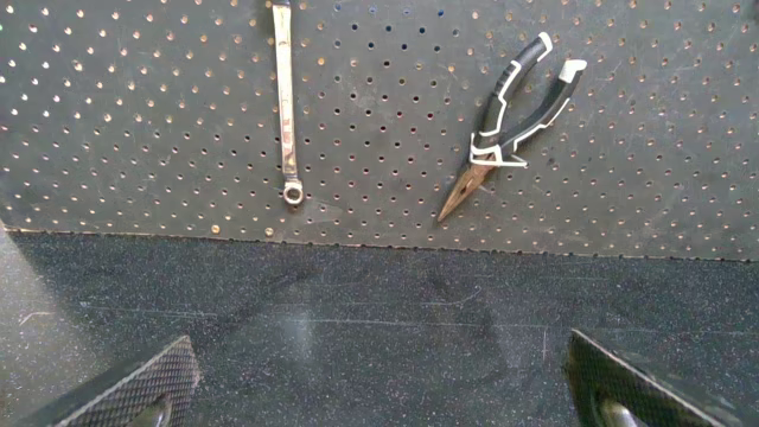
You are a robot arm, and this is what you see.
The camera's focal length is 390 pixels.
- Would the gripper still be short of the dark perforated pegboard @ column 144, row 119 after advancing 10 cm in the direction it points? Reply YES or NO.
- YES.
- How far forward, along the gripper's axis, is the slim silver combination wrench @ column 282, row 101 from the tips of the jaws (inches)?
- Approximately 9.5 in.
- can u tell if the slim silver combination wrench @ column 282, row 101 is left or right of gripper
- left
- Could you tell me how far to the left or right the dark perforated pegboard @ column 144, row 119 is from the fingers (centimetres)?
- Roughly 21.2 cm left for the dark perforated pegboard @ column 144, row 119.
